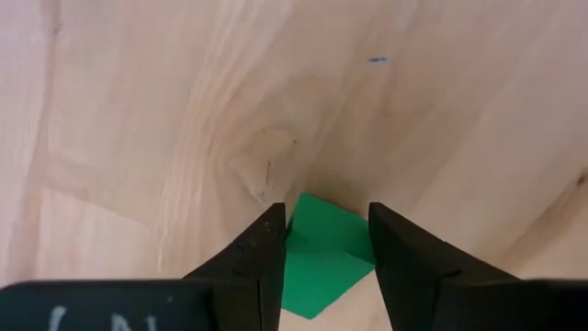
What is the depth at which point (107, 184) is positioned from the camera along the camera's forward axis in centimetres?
11.2

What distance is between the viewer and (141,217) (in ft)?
0.385

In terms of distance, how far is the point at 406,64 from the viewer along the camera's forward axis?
0.297 feet

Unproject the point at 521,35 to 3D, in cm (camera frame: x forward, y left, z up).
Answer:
(8.6, -6.6, 3.9)

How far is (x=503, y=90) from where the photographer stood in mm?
92

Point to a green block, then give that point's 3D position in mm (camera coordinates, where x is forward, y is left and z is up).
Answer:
(321, 253), at (94, -8, -27)

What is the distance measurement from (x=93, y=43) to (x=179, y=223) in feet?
0.224

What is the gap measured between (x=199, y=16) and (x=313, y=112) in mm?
45

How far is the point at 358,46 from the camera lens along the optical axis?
89 millimetres

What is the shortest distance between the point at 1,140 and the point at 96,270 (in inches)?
2.45

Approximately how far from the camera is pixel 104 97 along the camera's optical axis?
0.324 ft

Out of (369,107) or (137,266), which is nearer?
(369,107)

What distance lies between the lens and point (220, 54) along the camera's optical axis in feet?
0.301

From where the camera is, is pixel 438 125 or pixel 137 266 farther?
pixel 137 266

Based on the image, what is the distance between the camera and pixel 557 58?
88 millimetres

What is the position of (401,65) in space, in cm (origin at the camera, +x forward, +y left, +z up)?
(9.1, -3.2, 3.1)

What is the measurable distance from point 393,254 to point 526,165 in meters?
0.063
